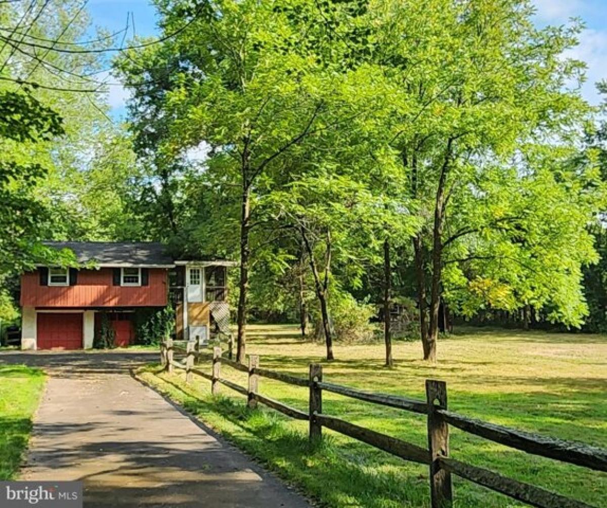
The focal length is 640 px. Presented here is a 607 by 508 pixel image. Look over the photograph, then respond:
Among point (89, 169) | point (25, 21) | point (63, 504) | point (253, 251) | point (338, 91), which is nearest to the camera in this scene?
point (63, 504)

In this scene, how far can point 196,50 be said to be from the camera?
750 inches

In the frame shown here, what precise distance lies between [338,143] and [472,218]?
6.77 meters

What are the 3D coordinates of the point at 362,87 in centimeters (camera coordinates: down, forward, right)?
(-451, 1748, 161)

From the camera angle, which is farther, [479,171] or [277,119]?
[479,171]

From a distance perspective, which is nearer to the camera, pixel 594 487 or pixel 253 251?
pixel 594 487

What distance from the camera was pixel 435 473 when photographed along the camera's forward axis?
5242 mm

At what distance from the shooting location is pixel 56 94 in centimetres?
2594

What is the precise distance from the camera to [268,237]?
24.2 metres

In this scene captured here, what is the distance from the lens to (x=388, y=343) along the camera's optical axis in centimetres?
2498

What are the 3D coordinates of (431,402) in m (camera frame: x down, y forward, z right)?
(1.23, 5.34, 1.06)

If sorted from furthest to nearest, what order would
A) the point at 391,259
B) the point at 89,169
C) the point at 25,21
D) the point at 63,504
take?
the point at 89,169 → the point at 391,259 → the point at 25,21 → the point at 63,504

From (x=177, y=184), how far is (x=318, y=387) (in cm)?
3079

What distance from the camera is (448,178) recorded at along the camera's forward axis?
81.0 ft

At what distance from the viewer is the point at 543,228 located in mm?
23203

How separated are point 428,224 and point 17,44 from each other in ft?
73.3

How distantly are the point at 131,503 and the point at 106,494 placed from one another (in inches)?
16.1

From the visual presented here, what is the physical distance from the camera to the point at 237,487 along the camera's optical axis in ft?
20.0

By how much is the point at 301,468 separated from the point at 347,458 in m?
0.74

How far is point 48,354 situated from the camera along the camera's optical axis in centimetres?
3262

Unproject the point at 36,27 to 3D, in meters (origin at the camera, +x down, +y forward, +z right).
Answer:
(-3.79, 10.80, -4.47)

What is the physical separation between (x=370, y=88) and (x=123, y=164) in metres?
22.4

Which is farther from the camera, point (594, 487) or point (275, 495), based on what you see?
point (594, 487)
